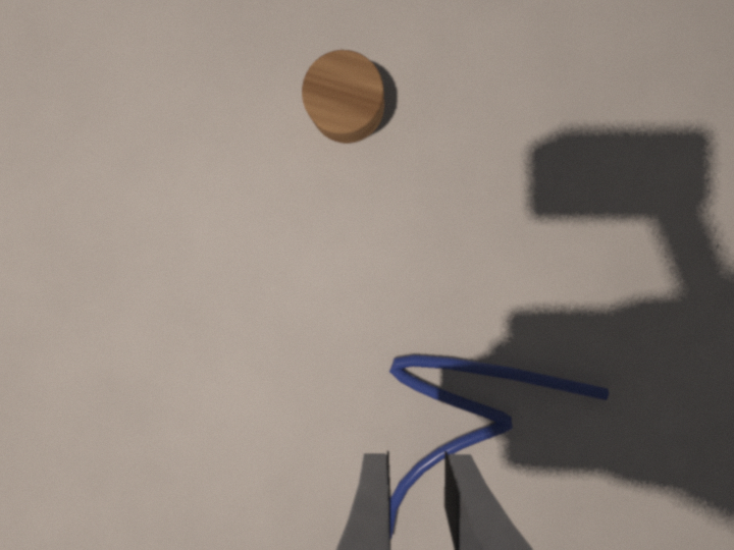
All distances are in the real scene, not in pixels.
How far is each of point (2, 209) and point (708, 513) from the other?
1.190ft

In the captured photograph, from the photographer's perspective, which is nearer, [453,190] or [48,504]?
[453,190]

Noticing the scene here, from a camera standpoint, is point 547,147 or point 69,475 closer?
point 547,147

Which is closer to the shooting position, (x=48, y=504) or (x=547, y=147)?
(x=547, y=147)

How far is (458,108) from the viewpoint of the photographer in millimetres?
216

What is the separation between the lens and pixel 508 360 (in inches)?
8.78

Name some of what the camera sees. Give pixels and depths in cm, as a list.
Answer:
- cylinder (344, 96): 19.7 cm

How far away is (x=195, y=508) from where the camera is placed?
23.6 centimetres

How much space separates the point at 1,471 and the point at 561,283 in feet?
0.94

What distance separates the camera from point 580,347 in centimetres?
22.1

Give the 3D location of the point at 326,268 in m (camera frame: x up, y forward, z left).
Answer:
(0.003, 0.224, 0.019)

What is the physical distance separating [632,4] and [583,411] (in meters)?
0.18

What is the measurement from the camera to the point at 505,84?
214 millimetres

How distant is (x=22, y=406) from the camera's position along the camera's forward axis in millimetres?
237

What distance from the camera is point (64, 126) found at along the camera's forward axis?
0.23 metres

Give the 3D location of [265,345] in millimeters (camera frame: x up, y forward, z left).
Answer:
(-34, 229, 48)

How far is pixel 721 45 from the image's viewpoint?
0.21m

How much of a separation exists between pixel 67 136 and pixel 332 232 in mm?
133
